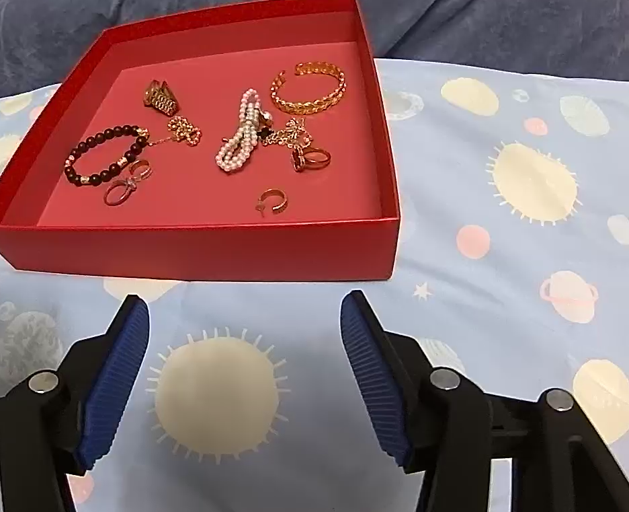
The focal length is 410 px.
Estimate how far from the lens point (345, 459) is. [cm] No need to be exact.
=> roughly 17 cm
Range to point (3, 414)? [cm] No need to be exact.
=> roughly 6 cm
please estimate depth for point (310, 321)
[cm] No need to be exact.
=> roughly 20 cm
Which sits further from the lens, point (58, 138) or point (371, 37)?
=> point (371, 37)
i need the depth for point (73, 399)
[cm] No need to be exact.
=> roughly 7 cm
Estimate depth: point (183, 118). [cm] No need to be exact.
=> roughly 29 cm
